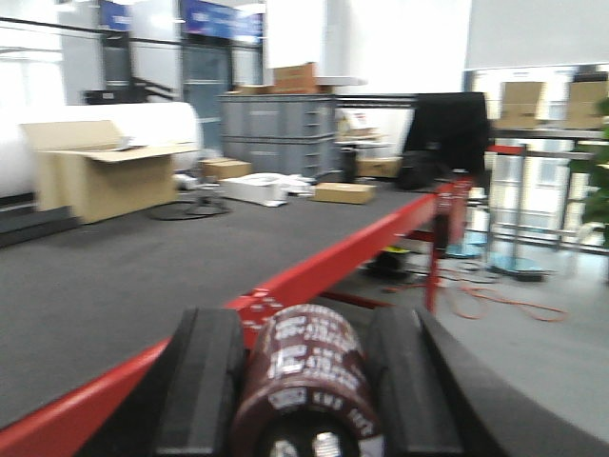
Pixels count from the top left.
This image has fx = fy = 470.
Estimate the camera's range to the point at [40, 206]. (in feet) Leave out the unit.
5.7
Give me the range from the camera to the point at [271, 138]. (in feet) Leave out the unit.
8.0
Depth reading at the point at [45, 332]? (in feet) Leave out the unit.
2.6
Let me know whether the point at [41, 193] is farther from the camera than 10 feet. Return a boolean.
false
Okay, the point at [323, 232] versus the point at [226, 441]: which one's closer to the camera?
point at [226, 441]
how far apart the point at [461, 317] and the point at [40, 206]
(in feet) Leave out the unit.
6.5
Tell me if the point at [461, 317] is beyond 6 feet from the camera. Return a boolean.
true
